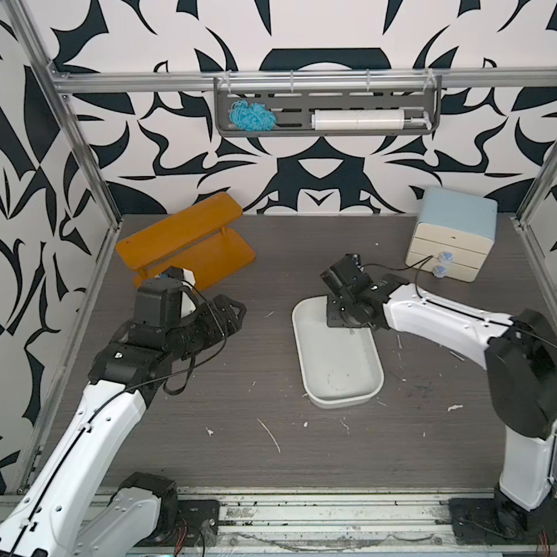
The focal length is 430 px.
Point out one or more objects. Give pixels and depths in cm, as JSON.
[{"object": "white roll on rack", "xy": [321, 119], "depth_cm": 91.1}, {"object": "cream blue drawer box", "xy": [454, 228], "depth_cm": 98.9}, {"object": "teal scrunchy sponge", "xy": [246, 115], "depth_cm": 92.3}]
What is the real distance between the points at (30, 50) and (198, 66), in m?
0.330
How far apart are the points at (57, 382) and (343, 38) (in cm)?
96.6
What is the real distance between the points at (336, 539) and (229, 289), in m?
0.571
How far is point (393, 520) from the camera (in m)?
0.763
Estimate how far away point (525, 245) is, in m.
1.204
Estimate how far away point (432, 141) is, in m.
1.087
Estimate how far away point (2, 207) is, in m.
0.817
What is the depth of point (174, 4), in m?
0.840
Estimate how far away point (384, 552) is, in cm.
72.4
